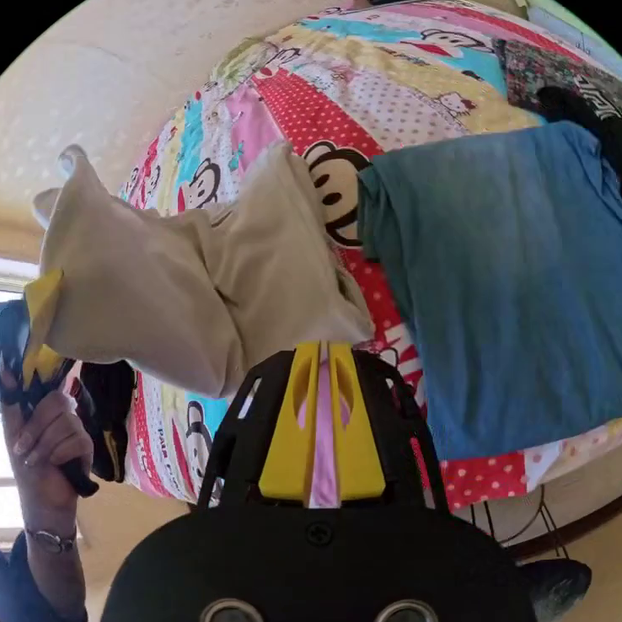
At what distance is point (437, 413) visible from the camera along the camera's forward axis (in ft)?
0.48

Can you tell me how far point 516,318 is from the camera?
135mm

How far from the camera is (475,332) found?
0.488 feet

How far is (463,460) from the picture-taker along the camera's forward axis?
132 mm

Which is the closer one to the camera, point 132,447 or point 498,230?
point 498,230

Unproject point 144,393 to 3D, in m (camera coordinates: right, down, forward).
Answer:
(-0.381, 0.169, 0.437)

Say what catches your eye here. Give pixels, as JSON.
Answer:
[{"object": "cartoon-print bedspread", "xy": [387, 99]}, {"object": "pale beige long-sleeve garment", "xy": [193, 285]}]

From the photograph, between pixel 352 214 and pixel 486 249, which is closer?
pixel 486 249

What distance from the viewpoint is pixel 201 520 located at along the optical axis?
3.8cm

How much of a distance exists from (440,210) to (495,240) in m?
0.05

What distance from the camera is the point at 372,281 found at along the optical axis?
214 mm

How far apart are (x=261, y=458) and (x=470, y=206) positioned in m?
0.24

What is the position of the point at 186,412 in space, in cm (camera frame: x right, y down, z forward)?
(-20.3, 15.5, 32.6)

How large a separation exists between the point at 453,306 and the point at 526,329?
59 mm

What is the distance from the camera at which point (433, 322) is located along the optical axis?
16.6 cm

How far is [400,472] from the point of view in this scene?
5.4 cm

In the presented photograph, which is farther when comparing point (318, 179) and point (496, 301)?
point (318, 179)

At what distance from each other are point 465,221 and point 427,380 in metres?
0.14
